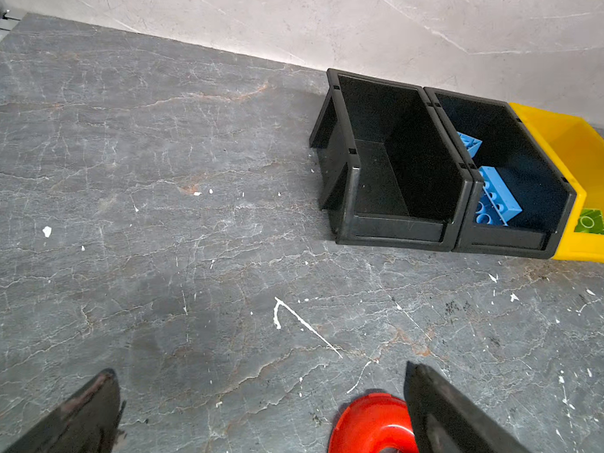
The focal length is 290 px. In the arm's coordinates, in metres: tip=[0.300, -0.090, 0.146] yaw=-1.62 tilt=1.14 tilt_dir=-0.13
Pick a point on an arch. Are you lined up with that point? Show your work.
Arch: at (360, 437)
Going straight down, the gripper lands at: (228, 432)
Error right in the image ≈ 0.089 m
Error up in the image ≈ -0.003 m
Image right, in the arm's axes = (cos(yaw), sin(yaw)) = (cos(-1.62), sin(-1.62)) = (-0.049, -0.999)
Image up, in the arm's axes = (-sin(yaw), cos(yaw)) = (0.999, -0.049)
Move = error right × image right + error up × image up = 0.089 × (-0.049, -0.999) + (-0.003) × (0.999, -0.049) = (-0.007, -0.089) m
Goal = tip + move = (0.300, -0.090) + (-0.007, -0.089) = (0.293, -0.179) m
Length of the move = √((-0.007)² + (-0.089)²) = 0.089 m
Lined up (within 0.02 m)? 0.089 ≥ 0.02, so no
